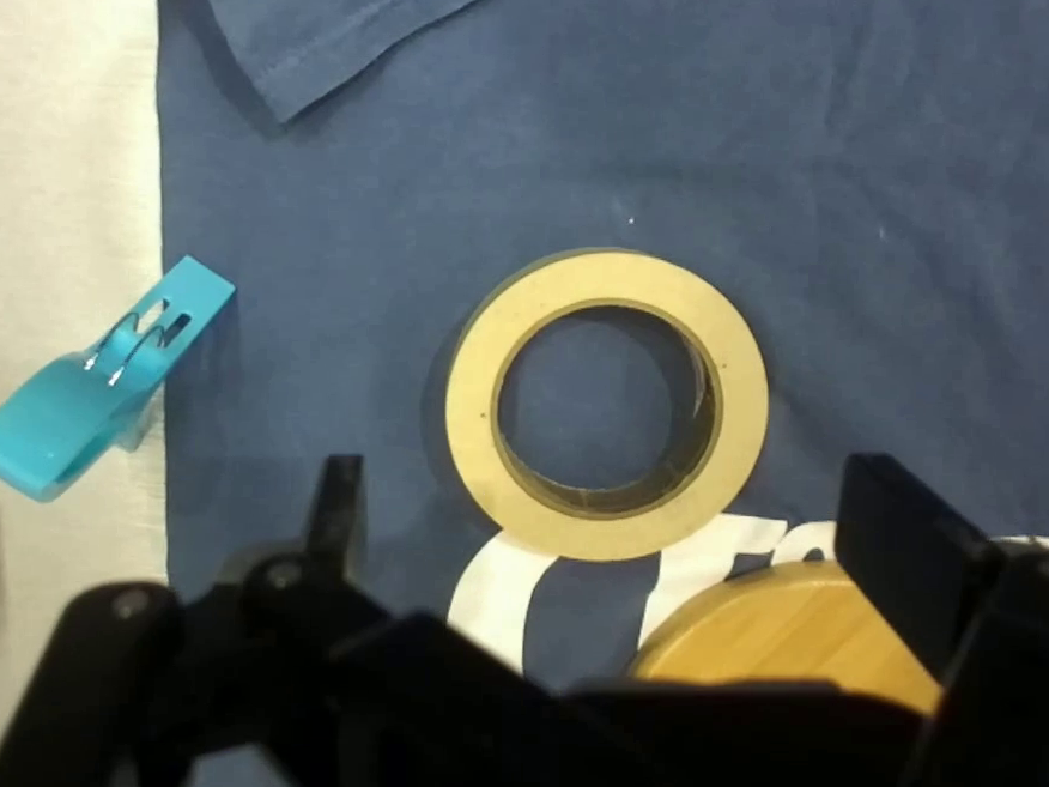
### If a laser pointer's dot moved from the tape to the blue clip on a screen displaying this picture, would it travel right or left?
left

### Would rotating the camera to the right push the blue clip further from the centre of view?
yes

